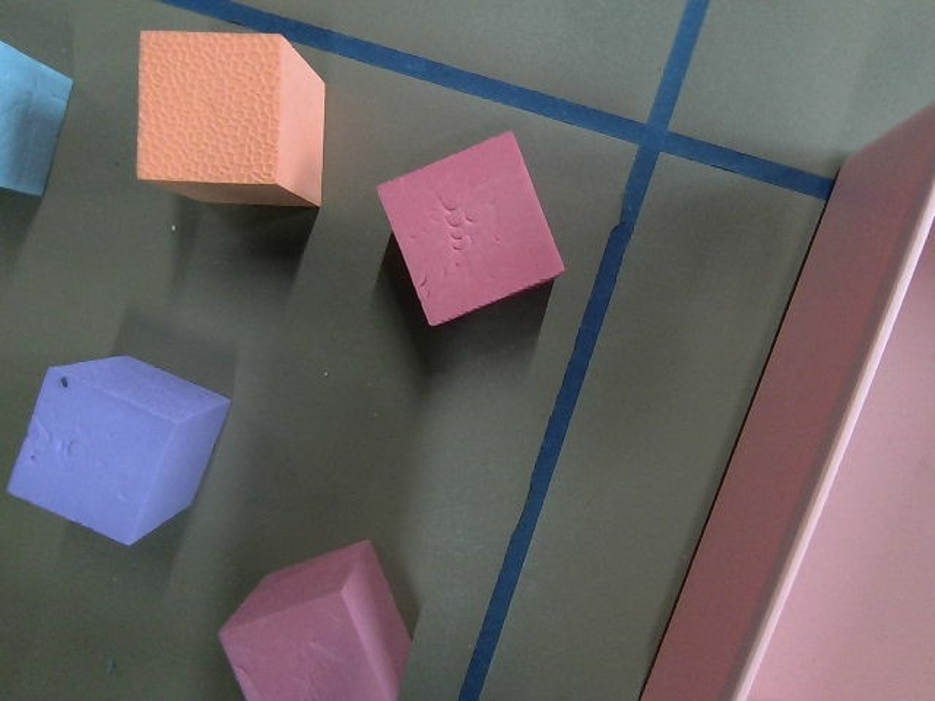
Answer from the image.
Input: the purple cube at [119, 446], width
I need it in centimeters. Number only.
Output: 8.0
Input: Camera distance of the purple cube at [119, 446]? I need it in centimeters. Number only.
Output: 28.8
